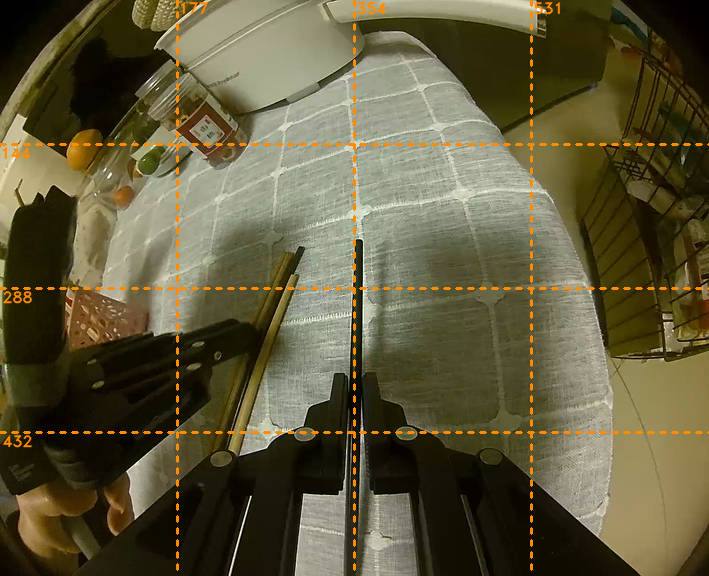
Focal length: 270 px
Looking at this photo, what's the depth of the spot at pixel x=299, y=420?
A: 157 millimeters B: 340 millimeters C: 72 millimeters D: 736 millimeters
A: 157 millimeters
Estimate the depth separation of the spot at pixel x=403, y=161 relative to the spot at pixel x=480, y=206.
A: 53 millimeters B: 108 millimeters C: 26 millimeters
C: 26 millimeters
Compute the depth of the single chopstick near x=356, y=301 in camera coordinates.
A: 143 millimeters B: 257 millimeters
A: 143 millimeters
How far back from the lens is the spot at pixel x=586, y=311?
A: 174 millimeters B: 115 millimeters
B: 115 millimeters
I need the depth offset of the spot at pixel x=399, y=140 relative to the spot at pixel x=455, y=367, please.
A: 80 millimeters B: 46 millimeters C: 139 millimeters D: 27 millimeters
B: 46 millimeters
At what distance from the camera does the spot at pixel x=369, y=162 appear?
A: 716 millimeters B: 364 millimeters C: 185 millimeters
C: 185 millimeters
